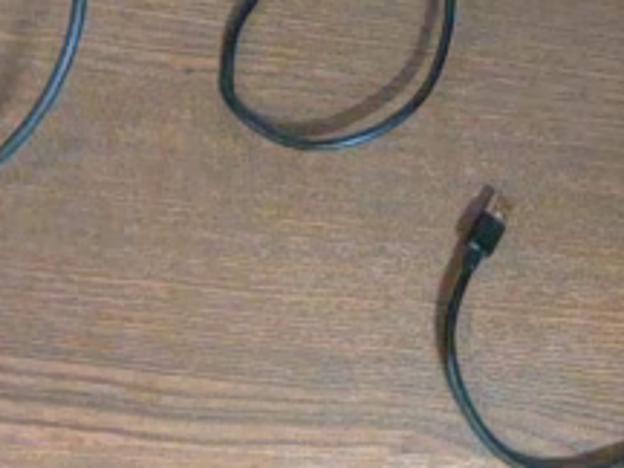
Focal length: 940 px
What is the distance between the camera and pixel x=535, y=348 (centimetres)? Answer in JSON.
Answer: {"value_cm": 46.5}
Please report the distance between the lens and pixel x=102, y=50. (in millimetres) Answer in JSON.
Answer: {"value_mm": 465}
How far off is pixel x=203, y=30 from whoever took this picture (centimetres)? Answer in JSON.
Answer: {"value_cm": 47.3}
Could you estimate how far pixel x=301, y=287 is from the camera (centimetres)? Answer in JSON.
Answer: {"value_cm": 45.7}
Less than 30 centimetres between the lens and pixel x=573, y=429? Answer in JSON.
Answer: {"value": false}
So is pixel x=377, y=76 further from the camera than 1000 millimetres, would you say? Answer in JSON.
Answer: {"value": false}
